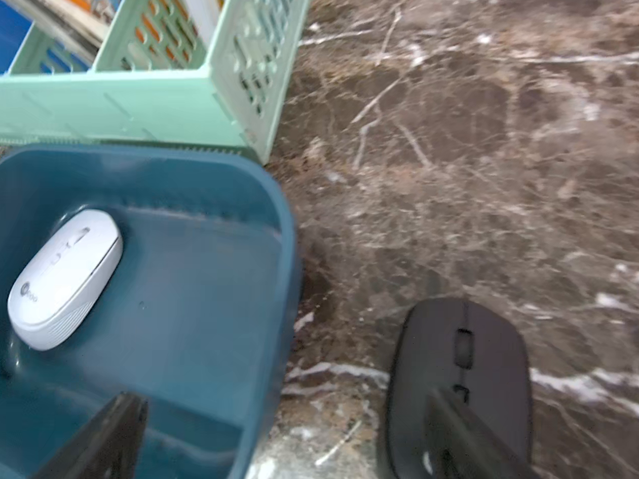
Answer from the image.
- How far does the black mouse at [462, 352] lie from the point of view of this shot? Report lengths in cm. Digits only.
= 15.5
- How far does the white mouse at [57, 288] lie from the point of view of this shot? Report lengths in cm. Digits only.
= 23.5
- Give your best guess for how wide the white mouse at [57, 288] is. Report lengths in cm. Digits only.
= 5.6
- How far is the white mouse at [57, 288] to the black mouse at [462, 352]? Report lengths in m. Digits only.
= 0.249
